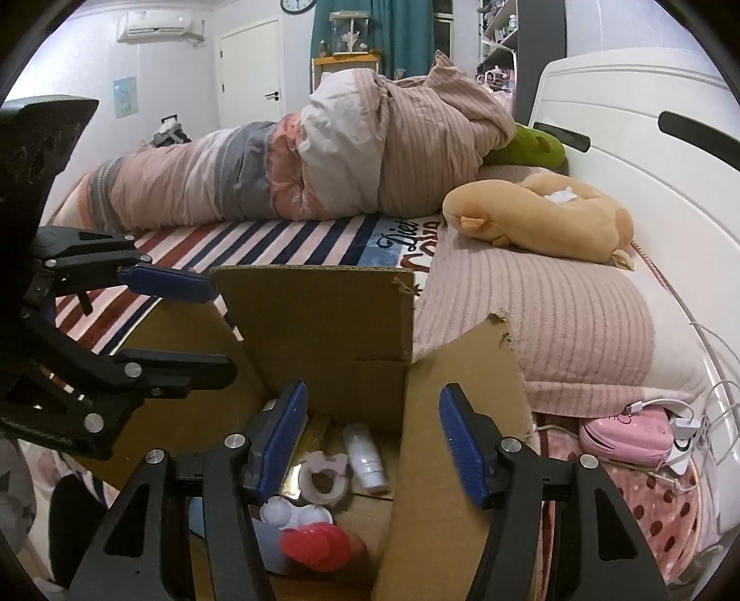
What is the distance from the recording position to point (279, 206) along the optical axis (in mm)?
595

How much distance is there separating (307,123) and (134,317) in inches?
19.36

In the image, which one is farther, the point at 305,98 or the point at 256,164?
the point at 305,98

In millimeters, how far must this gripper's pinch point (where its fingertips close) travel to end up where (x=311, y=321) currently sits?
65

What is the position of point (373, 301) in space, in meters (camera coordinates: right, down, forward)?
(0.002, -0.008, 0.151)

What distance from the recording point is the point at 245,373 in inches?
8.62

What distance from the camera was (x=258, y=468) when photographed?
6.8 cm

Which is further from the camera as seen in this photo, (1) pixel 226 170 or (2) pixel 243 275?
(1) pixel 226 170

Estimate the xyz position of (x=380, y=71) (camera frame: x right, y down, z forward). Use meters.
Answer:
(0.105, -2.268, 1.924)

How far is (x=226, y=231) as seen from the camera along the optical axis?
61.2 cm

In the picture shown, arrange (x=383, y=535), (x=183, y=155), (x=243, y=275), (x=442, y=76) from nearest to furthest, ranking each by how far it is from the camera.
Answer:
(x=243, y=275) < (x=383, y=535) < (x=442, y=76) < (x=183, y=155)

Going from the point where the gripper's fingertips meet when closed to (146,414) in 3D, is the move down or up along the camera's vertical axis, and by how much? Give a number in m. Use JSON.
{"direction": "down", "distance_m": 0.022}

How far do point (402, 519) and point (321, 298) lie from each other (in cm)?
12.1

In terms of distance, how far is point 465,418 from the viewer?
3.39 inches

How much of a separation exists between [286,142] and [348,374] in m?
0.547

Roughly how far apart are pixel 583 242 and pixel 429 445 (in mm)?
367

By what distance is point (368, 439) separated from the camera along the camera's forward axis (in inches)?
8.91

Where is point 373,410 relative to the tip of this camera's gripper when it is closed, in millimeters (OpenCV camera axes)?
(2, 40, 94)

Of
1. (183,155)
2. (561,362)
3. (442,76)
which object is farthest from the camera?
(183,155)

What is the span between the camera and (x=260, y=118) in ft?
8.145

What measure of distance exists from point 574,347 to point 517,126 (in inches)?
25.05

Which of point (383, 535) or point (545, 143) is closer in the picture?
point (383, 535)

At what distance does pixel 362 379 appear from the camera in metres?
0.200

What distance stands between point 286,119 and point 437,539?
2.446 feet

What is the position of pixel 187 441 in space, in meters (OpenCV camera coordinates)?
(-0.123, 0.085, 0.152)

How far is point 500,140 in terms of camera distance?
49.2cm

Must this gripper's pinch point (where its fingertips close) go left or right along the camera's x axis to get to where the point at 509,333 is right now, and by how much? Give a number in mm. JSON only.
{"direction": "right", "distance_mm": 64}
